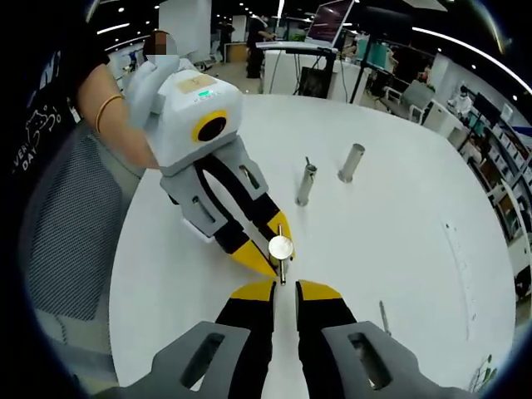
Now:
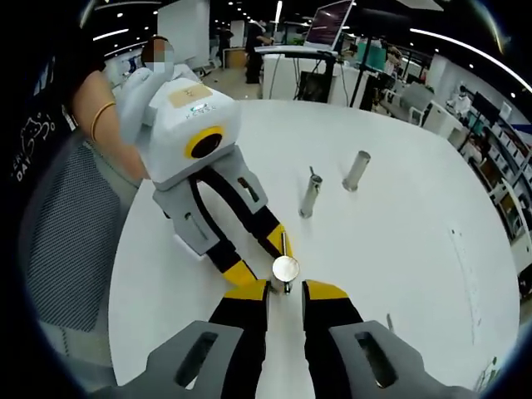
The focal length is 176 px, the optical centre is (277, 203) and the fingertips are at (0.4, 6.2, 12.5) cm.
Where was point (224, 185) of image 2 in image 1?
[225, 173]
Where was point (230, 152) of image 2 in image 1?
[232, 141]
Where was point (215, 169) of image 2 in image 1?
[218, 157]
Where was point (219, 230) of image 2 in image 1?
[227, 212]
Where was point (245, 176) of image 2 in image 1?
[246, 164]
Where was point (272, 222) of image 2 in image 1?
[272, 209]
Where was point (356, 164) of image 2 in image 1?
[351, 156]
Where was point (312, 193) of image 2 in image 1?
[308, 181]
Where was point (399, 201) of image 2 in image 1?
[393, 194]
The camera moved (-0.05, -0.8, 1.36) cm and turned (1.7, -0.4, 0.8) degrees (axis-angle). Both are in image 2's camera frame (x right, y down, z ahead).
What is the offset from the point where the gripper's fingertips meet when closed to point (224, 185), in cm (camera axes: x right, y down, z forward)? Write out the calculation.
Same point in image 1: (225, 173)
Lens distortion: small
With the camera's turn undone = (225, 173) rotated by (-1.7, 0.4, -0.8) degrees = (226, 179)
Shift in y = 179 - 185 = -6 px, too small to triangulate
Depth ≈ 14.9 cm
Right of the camera ≈ -4.7 cm
Down from the camera ≈ -1.5 cm
From the fingertips = (right, down, depth) - fingertips = (-4.7, -1.5, 14.9) - (0.4, 6.2, 12.5) = (-5.1, -7.7, 2.4) cm
Between the fingers? no
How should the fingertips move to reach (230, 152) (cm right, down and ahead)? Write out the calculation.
Same point in image 1: (232, 141)
Lens distortion: small
With the camera's turn undone = (232, 141) rotated by (-1.7, 0.4, -0.8) degrees = (233, 148)
Shift in y = 148 - 152 = -4 px, too small to triangulate
Depth ≈ 14.7 cm
Right of the camera ≈ -4.1 cm
Down from the camera ≈ -4.5 cm
From the fingertips = (right, down, depth) - fingertips = (-4.1, -4.5, 14.7) - (0.4, 6.2, 12.5) = (-4.5, -10.7, 2.2) cm
Between the fingers? no
